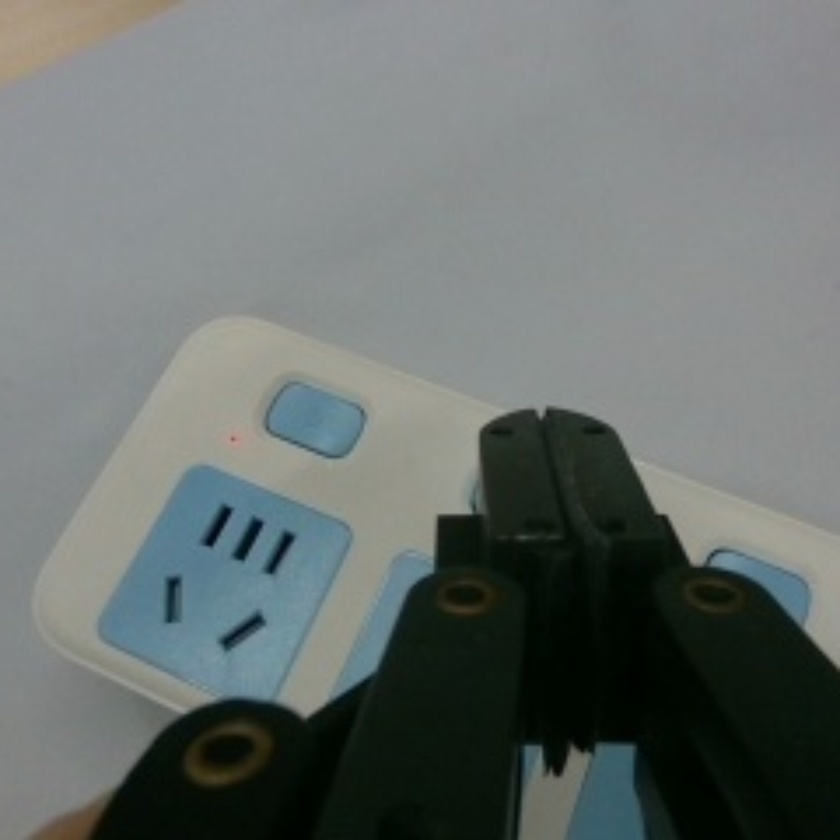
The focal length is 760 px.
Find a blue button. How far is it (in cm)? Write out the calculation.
Position in the image: (316, 418)
Endpoints: (273, 401), (353, 436)
Size in the image = sqrt((353 - 273)^2 + (436 - 401)^2) = 87 px
Actual size: about 1.7 cm
Depth = focal length * actual size / size in the image = 760 * 1.7 / 87 = 14.9 cm
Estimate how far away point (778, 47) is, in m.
0.223
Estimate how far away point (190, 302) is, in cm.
18.9
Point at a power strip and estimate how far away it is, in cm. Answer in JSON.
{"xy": [239, 558], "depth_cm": 13.3}
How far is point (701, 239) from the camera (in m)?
0.196
